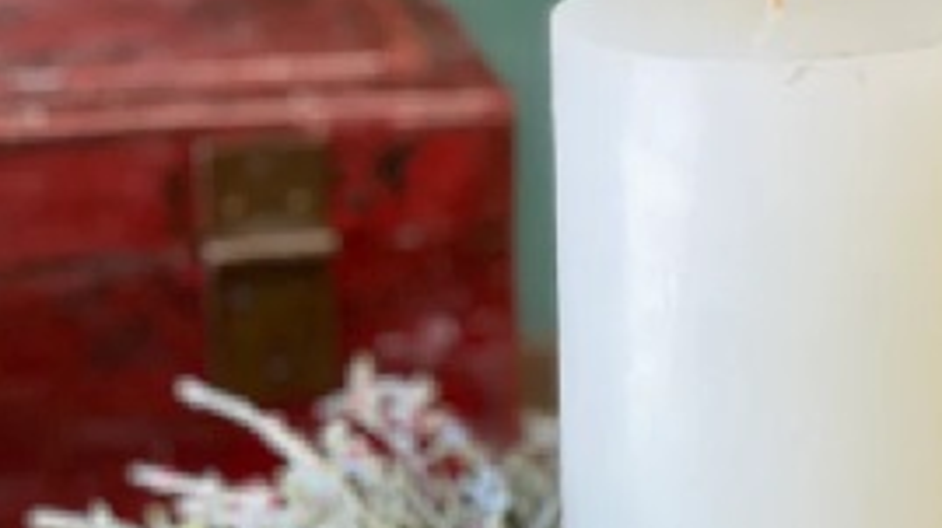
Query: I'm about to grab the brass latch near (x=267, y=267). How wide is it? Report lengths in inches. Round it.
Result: Best guess: 1in.
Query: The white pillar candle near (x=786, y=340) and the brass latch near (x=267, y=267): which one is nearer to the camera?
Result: The white pillar candle is in front.
